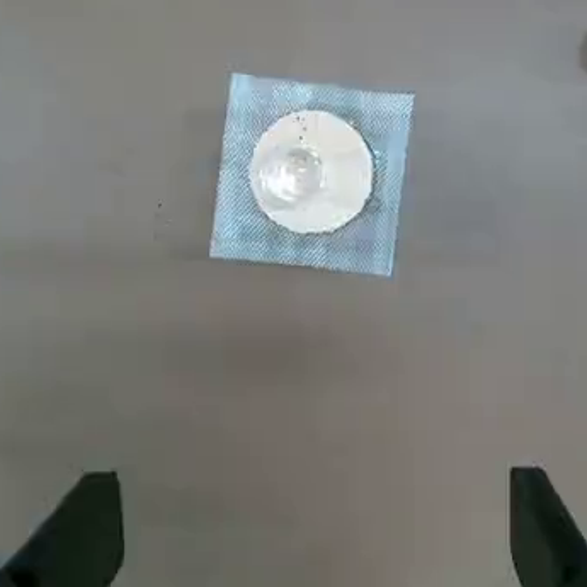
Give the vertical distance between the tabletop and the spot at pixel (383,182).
Roughly 4.8 inches
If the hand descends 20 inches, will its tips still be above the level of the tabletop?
No
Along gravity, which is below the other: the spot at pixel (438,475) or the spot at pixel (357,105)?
The spot at pixel (438,475)
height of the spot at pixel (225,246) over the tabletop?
Roughly 4.9 inches
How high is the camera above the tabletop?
Roughly 22.7 inches
